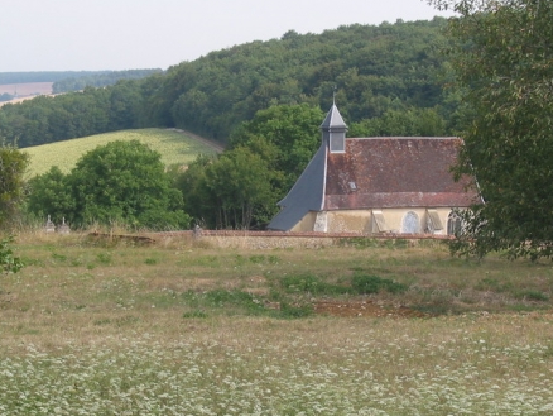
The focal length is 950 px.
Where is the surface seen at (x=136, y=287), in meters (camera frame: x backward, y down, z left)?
(-25.36, 2.11, 3.69)

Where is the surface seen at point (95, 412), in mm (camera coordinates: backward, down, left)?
(-11050, 2371, 2099)

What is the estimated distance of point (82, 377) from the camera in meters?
12.9

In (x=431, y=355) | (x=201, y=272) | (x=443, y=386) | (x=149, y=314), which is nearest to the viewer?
(x=443, y=386)

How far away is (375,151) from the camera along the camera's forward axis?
6781cm

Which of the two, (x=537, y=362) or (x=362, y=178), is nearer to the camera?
(x=537, y=362)

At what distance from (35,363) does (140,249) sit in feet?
73.3

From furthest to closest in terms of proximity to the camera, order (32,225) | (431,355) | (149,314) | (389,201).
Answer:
(389,201), (32,225), (149,314), (431,355)

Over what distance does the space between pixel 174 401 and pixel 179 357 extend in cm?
294

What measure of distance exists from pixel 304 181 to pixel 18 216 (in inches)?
1098

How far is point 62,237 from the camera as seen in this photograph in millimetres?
39451

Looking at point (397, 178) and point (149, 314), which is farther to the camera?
point (397, 178)

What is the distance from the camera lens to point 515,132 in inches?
797

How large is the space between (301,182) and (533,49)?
51526 millimetres

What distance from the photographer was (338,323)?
19.6 meters

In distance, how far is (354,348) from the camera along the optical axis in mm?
15703

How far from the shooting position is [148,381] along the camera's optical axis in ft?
42.5

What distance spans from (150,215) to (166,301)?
5112 cm

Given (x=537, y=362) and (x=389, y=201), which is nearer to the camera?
(x=537, y=362)

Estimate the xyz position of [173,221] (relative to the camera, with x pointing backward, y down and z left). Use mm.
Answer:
(-74630, 1094, 8004)

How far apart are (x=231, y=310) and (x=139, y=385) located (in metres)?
9.07

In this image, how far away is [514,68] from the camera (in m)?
20.0

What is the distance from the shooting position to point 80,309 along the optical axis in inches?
851
